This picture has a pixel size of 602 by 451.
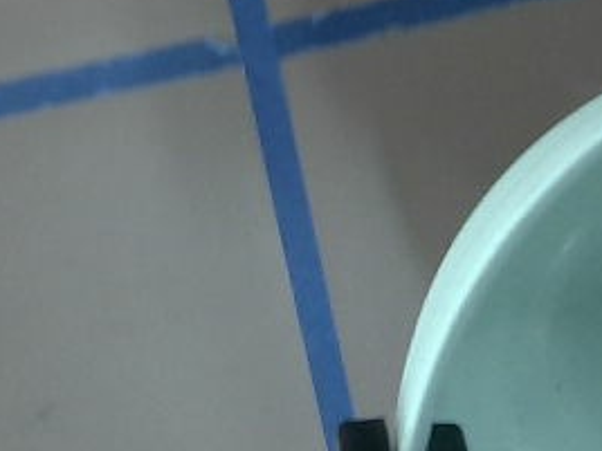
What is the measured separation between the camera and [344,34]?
0.281m

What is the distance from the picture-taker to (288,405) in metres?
0.304

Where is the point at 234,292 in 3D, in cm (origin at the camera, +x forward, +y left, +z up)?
(29.6, 1.9, -1.9)

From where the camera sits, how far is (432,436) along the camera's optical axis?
154 millimetres

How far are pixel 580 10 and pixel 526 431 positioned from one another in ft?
0.414

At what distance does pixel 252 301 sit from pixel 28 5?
103mm

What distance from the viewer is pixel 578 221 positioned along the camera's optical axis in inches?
7.73

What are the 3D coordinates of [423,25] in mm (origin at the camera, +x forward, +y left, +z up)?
(279, -33, 54)

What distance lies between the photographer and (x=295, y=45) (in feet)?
0.920

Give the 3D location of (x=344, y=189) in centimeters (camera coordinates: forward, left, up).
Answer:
(29.0, -1.2, 1.0)

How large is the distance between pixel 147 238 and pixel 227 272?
2.4 centimetres

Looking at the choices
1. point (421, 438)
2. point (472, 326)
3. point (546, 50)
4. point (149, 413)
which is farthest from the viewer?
point (149, 413)

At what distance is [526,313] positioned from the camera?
0.657 ft

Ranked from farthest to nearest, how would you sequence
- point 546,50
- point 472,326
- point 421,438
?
1. point 546,50
2. point 472,326
3. point 421,438

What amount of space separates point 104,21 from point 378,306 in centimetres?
11.0

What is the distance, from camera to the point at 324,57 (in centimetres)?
28.2

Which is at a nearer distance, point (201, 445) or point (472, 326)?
point (472, 326)

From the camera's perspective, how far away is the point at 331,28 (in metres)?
0.280

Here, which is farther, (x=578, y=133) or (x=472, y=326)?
(x=472, y=326)

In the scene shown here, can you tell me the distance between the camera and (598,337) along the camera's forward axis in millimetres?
203

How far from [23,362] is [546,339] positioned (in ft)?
0.530

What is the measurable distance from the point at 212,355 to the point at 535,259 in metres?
0.128
